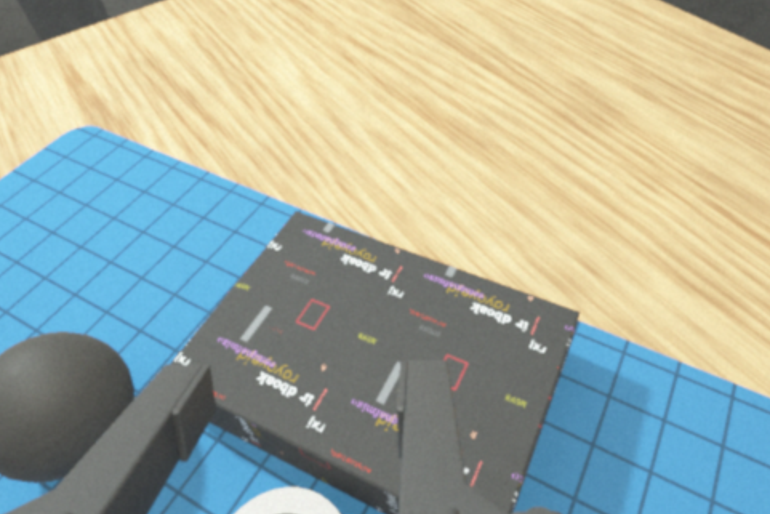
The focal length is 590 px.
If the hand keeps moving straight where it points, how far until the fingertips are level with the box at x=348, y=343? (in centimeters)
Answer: 10.2 cm
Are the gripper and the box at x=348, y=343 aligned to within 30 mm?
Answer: no
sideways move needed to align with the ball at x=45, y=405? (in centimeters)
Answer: left 11.0 cm
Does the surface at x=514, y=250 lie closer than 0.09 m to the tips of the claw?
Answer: no
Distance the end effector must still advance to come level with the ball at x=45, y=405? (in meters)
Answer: 0.067 m
